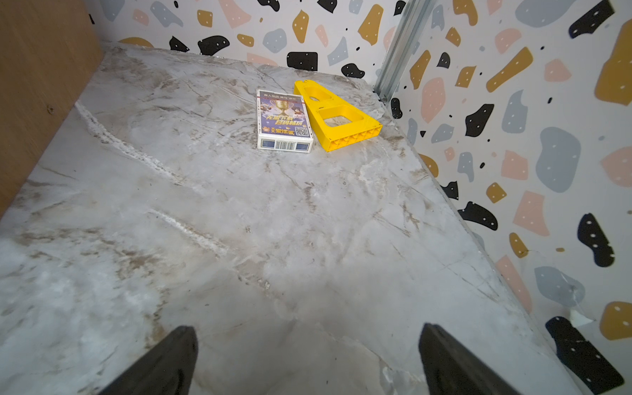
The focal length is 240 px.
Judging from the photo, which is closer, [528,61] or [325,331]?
[325,331]

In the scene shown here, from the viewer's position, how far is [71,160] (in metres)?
0.192

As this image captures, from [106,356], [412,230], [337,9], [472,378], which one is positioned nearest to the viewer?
[472,378]

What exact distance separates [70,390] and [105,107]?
23.7cm

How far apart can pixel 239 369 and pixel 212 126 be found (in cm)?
22.2

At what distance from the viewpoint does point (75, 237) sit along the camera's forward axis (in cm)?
15.6

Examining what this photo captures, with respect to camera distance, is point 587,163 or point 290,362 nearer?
point 290,362

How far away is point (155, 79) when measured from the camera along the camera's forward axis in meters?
0.294

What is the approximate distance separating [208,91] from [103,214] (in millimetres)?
195

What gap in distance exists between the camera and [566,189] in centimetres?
24.9

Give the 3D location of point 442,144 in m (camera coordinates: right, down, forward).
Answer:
(0.199, -0.078, 0.383)

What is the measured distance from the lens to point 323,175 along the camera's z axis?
26.0 cm

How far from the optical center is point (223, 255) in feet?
0.573

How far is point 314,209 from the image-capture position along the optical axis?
22.5 cm

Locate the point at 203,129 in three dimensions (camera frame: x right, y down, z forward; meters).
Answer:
(-0.123, -0.069, 0.257)

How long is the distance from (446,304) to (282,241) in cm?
14.3

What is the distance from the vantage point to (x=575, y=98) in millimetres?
241

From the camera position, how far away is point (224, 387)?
0.128 metres

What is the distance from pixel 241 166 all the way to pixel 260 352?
0.509 ft

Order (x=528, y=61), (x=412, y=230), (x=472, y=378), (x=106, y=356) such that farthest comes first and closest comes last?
(x=528, y=61)
(x=412, y=230)
(x=106, y=356)
(x=472, y=378)

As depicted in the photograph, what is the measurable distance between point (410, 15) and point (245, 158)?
39.0 centimetres

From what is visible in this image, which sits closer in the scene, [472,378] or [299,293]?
[472,378]

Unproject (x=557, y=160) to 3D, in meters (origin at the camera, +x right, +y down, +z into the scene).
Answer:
(0.249, -0.036, 0.253)
